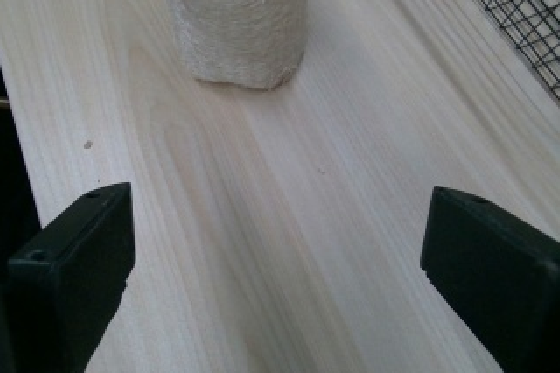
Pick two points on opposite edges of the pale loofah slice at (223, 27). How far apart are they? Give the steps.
Actual size ≈ 5.6 cm
Edges: (175, 27), (305, 27)
Size in pixels = 305 - 175 = 130 px
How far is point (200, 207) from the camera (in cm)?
17.4
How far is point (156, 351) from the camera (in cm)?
15.6
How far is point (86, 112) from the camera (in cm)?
19.2
